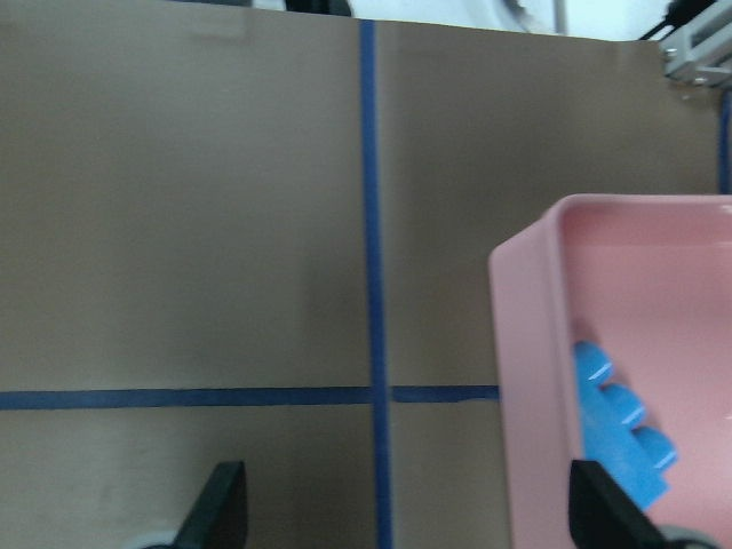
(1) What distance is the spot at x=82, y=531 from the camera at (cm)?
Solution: 29.3 centimetres
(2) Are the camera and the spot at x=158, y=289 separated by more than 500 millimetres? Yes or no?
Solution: No
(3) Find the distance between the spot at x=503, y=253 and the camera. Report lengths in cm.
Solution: 32.0 centimetres
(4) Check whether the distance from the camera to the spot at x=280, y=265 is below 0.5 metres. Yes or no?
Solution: Yes
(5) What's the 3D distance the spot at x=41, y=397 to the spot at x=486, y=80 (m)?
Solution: 0.336 metres
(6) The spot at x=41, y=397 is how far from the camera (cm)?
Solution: 29.5 centimetres
